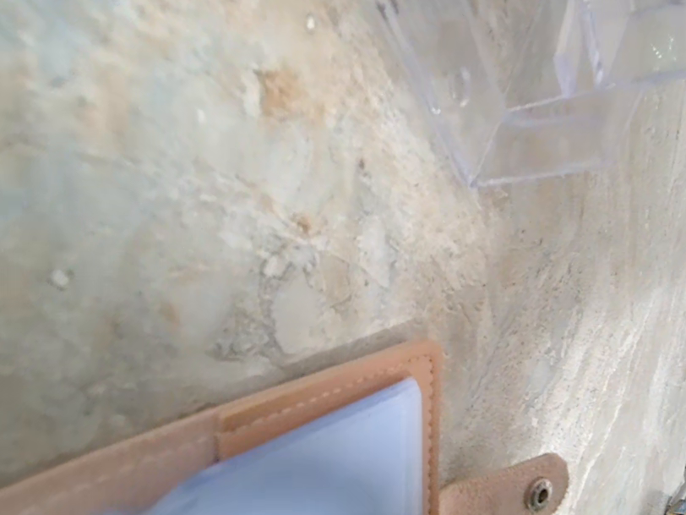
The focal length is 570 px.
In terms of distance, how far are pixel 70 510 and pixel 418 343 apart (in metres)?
0.076

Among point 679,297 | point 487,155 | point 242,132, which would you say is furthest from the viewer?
point 679,297

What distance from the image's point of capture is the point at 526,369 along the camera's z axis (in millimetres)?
174

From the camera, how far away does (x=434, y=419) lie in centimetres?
13.2

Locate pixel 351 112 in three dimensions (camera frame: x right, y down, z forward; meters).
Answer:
(0.002, -0.022, 0.104)

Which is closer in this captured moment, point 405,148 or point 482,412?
point 405,148

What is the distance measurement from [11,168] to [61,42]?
14mm

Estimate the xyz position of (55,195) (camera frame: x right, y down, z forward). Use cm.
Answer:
(-3.2, -0.6, 6.8)

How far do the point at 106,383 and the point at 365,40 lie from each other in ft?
0.225

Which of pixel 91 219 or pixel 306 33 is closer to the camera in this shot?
pixel 91 219

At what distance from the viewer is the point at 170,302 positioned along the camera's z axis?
7.9cm

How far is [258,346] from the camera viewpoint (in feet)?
0.297

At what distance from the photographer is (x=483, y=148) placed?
5.39 inches

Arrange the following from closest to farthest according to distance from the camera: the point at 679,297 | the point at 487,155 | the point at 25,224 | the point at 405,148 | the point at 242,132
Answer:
the point at 25,224 → the point at 242,132 → the point at 405,148 → the point at 487,155 → the point at 679,297

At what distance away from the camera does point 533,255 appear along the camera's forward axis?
0.556 feet

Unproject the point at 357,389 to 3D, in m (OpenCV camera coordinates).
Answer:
(0.003, 0.025, 0.109)

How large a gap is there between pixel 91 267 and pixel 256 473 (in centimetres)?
4.0

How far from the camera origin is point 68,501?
0.067 metres

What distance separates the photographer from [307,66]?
96 mm

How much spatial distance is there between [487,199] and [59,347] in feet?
0.348

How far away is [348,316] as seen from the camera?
0.107m

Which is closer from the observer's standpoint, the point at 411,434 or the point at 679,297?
the point at 411,434
